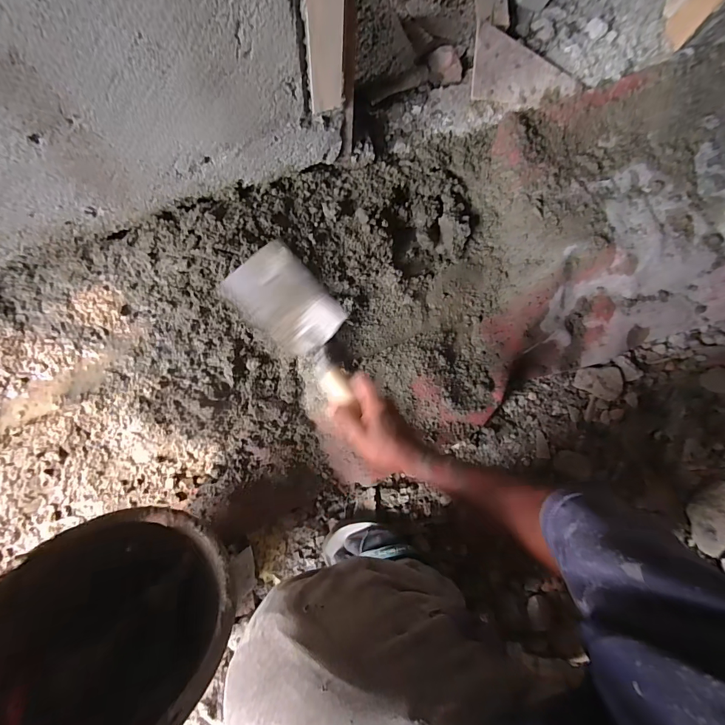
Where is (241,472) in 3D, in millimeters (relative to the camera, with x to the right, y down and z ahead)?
(-205, 186, 635)

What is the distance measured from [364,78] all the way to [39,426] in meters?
0.783

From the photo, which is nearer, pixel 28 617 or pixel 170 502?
pixel 28 617

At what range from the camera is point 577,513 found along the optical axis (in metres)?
0.312

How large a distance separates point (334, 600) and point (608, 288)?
2.496ft

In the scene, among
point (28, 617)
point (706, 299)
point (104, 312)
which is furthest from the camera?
point (706, 299)

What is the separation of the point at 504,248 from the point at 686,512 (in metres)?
0.647

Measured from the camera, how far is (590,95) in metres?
0.754

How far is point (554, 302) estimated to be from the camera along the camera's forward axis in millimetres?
699

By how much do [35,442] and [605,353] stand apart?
0.994m

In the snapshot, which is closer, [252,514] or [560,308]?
[252,514]

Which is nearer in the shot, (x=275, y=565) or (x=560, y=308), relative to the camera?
(x=275, y=565)

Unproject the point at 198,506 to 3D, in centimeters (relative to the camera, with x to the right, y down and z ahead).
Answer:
(-26.7, 23.4, 61.0)

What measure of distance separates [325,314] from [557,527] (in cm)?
34.5

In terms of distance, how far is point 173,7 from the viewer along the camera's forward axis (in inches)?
13.71

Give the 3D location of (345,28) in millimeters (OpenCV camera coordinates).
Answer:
(-20, -392, 440)

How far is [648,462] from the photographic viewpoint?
76.2 centimetres

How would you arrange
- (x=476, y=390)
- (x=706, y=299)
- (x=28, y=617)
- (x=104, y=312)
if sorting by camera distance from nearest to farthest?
(x=28, y=617)
(x=104, y=312)
(x=476, y=390)
(x=706, y=299)

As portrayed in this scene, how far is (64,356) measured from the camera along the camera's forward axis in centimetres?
57.1

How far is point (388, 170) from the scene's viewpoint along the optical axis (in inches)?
27.67

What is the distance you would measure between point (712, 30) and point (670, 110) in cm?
13.0

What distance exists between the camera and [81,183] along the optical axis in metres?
0.489

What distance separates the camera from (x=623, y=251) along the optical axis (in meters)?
0.722
